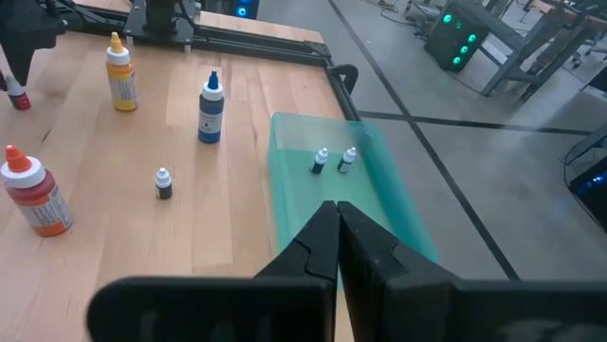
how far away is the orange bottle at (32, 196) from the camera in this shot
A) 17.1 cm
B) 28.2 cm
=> B
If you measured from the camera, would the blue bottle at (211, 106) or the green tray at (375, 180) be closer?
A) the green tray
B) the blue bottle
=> B
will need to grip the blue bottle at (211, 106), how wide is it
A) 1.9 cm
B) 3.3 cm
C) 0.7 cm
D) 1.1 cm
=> B
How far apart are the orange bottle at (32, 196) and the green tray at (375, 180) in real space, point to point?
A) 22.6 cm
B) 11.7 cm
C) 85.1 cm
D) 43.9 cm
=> D
